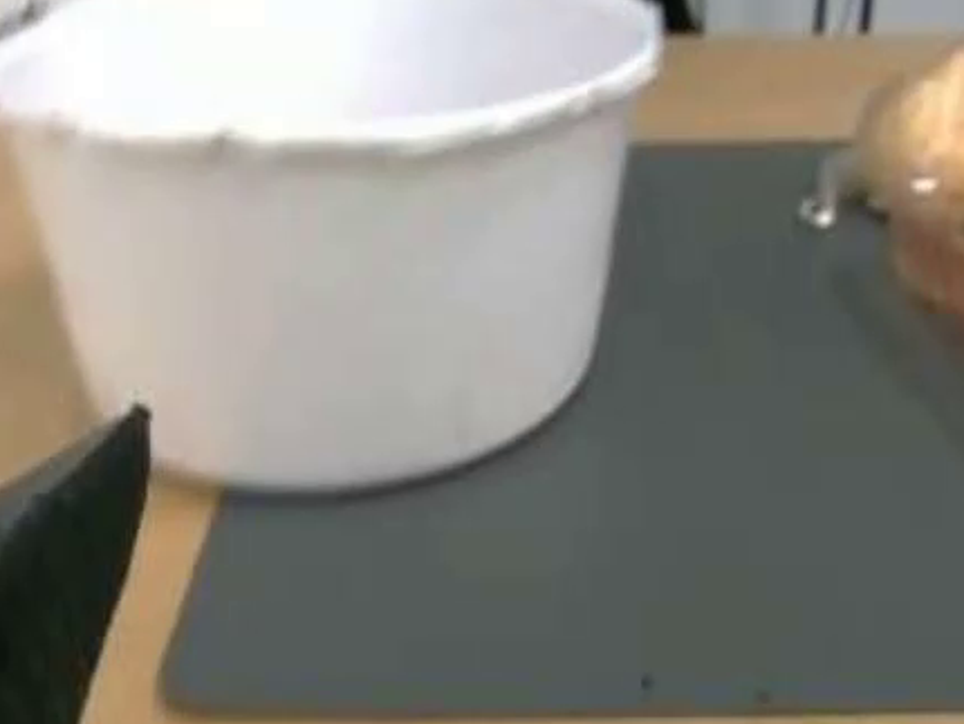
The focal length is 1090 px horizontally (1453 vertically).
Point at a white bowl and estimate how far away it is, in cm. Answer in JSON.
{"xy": [326, 209], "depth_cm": 30.3}
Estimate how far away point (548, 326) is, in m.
0.356
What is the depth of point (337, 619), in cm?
30.3
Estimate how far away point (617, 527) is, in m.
0.331
